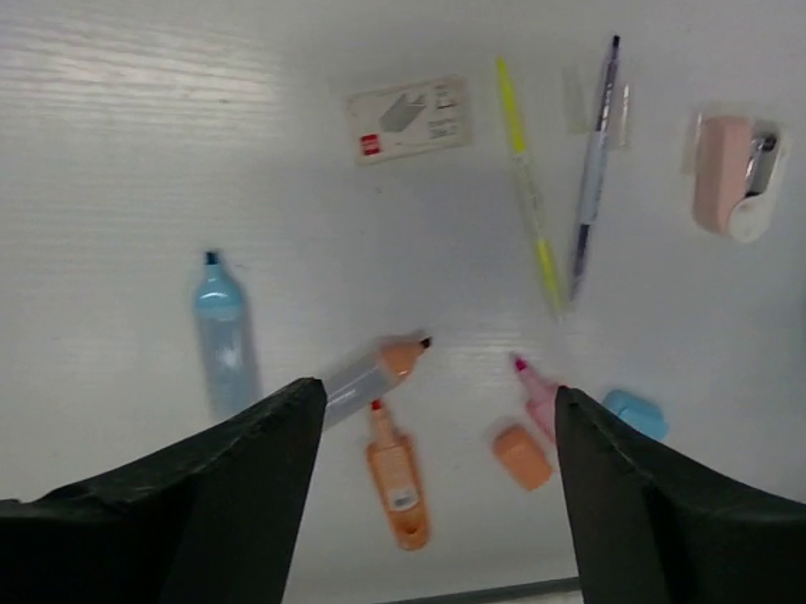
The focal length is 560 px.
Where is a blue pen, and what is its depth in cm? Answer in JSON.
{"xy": [596, 156], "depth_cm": 29.7}
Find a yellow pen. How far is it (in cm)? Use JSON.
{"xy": [523, 171], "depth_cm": 29.1}
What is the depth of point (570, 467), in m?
0.126
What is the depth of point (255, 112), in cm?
25.3
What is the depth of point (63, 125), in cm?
23.7
